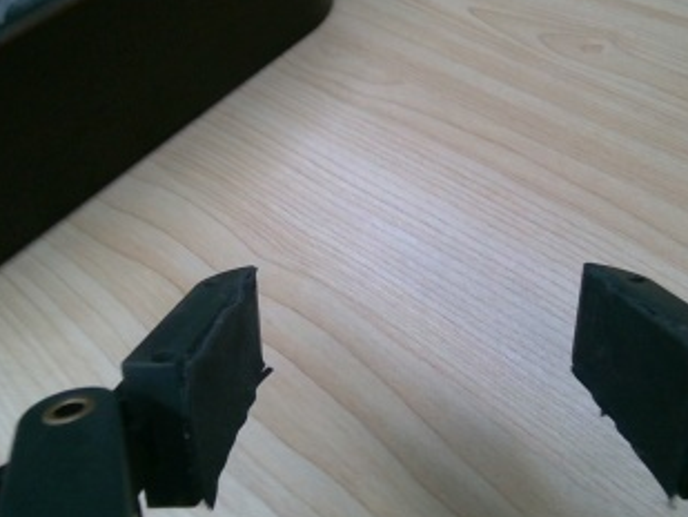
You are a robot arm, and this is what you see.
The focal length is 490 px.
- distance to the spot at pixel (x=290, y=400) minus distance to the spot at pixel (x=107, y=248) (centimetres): -4.4
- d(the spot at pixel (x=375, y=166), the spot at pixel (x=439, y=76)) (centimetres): 5.7
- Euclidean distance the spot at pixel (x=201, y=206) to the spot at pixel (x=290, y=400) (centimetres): 8.8
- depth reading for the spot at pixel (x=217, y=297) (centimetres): 8.5
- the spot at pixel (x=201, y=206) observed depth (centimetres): 19.2
